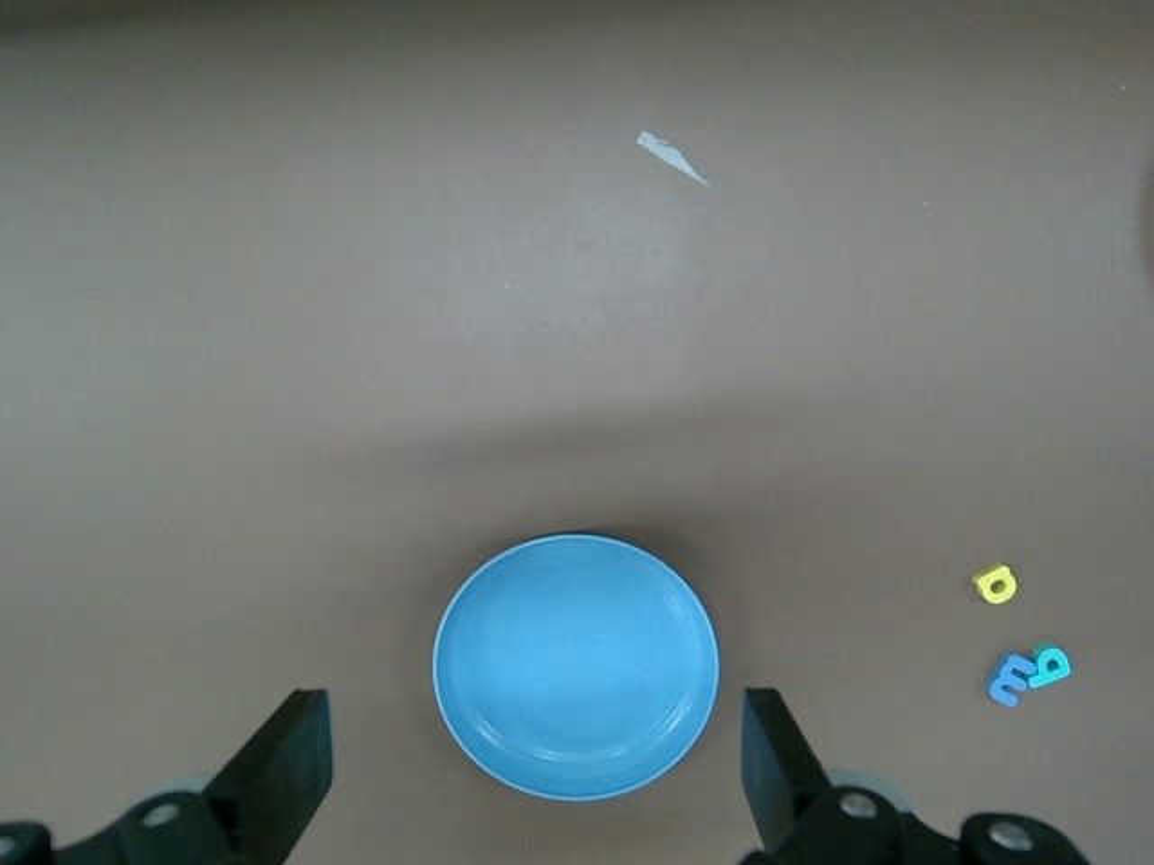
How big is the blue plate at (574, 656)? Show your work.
Real span ≈ 20.0 cm
Edge pixels: (433, 667), (718, 667)
Span in the image = 718 − 433 = 285 px
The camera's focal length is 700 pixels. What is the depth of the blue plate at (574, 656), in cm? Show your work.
Distance = focal length × real span ÷ span in the image = 700 × 20.0 ÷ 285 = 49.1 cm
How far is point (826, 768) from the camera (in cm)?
52.2
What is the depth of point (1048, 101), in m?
0.453
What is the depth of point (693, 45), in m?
0.449
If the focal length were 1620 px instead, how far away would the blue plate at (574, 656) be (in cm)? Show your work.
Distance = focal length × real span ÷ span in the image = 1620 × 20.0 ÷ 285 = 113.7 cm
